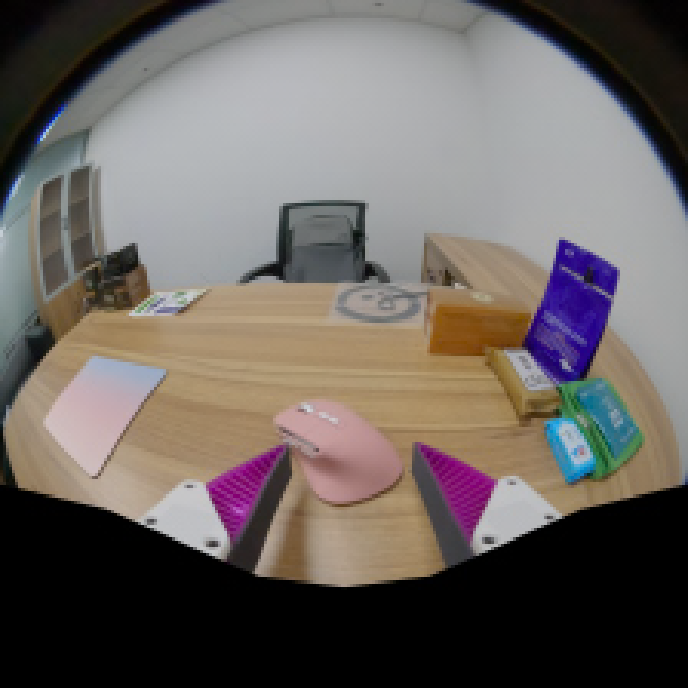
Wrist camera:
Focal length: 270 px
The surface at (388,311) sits 47.2 centimeters from the camera.
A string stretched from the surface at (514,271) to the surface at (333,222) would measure 77.4 centimeters.
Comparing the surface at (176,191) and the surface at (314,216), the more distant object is the surface at (176,191).
